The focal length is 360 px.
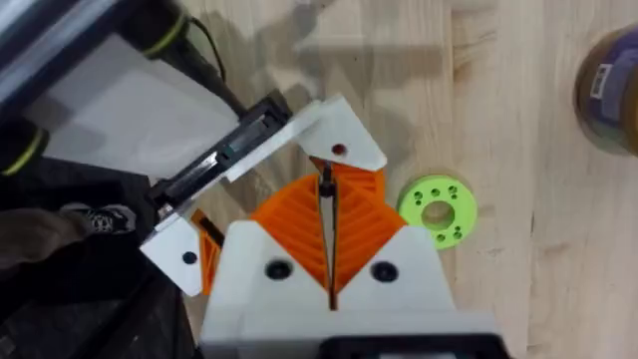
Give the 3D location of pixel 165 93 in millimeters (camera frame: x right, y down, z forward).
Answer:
(-66, -34, 154)

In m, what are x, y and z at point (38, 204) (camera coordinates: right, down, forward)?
(-1.104, 0.119, 1.410)

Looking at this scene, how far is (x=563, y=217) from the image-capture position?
0.429m

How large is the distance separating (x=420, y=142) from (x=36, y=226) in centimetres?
121.7

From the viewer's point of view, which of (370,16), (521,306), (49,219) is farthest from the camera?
(49,219)

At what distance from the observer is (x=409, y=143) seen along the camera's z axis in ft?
1.341

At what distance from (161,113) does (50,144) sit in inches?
1.69

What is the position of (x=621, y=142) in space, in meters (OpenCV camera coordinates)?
(0.272, -0.030, 0.332)

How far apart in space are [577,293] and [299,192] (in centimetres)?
45.9

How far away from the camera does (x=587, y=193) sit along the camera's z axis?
0.419 metres

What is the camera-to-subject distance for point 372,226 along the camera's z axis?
0.523ft

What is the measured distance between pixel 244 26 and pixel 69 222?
1168 millimetres

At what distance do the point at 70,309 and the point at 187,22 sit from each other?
6.242 ft

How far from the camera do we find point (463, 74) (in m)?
0.385

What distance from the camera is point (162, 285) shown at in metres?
0.368

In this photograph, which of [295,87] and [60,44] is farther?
[295,87]

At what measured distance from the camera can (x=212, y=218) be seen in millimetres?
447

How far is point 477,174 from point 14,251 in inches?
49.62

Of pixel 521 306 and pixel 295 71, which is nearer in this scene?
pixel 295 71

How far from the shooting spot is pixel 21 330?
1.602 m

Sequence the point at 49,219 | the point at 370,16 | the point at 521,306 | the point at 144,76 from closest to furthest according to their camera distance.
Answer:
1. the point at 144,76
2. the point at 370,16
3. the point at 521,306
4. the point at 49,219

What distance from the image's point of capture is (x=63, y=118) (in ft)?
0.431

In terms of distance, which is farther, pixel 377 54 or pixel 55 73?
pixel 377 54
